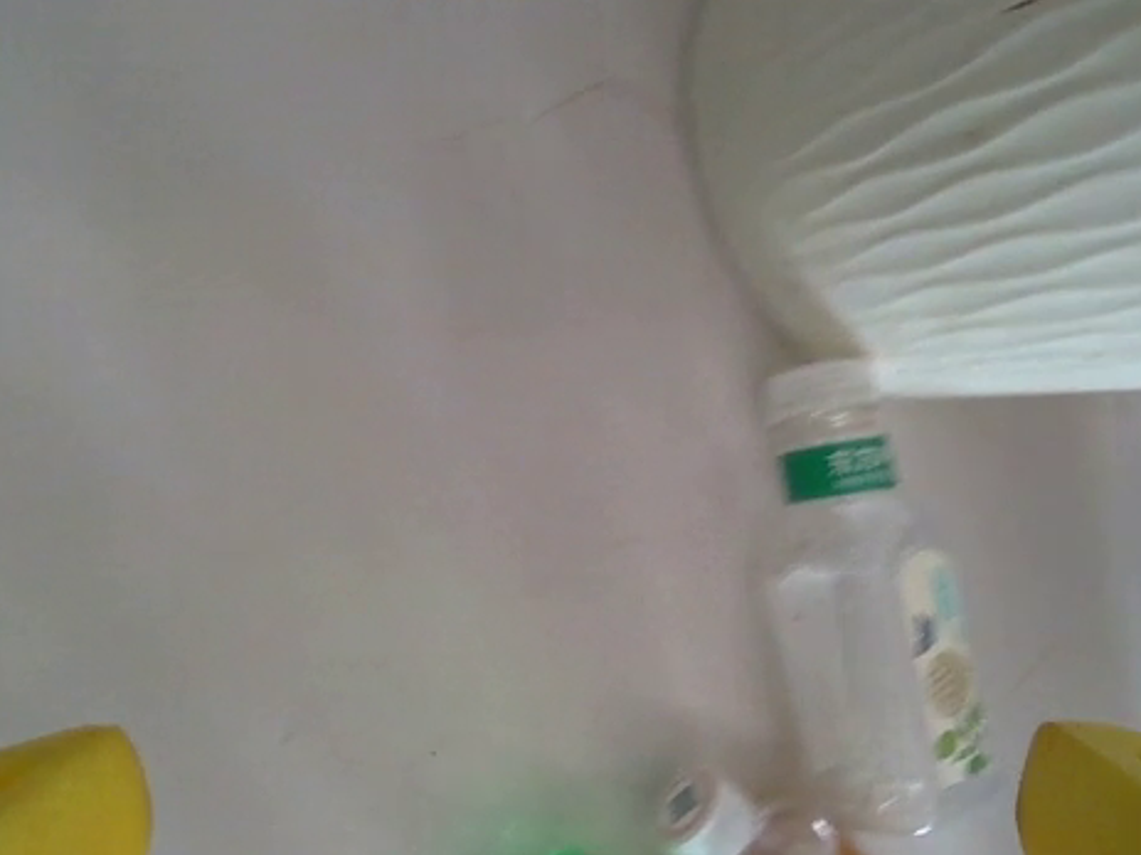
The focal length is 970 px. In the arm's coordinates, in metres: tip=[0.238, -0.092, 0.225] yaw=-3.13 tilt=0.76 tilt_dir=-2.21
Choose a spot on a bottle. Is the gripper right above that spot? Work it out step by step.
Bottle: at (868, 619)
Going straight down, the gripper lands at: (211, 627)
Error right in the image ≈ 0.204 m
Error up in the image ≈ -0.004 m
Image right, in the arm's axes = (cos(yaw), sin(yaw)) = (cos(-3.13), sin(-3.13)) = (-1.000, -0.012)
Image up, in the arm's axes = (-sin(yaw), cos(yaw)) = (0.012, -1.000)
Move = error right × image right + error up × image up = 0.204 × (-1.000, -0.012) + (-0.004) × (0.012, -1.000) = (-0.204, 0.002) m
Goal = tip + move = (0.238, -0.092) + (-0.204, 0.002) = (0.034, -0.090) m
Distance to move = √((-0.204)² + 0.002²) = 0.204 m
Lined up (within 0.02 m)? 0.204 ≥ 0.02, so no
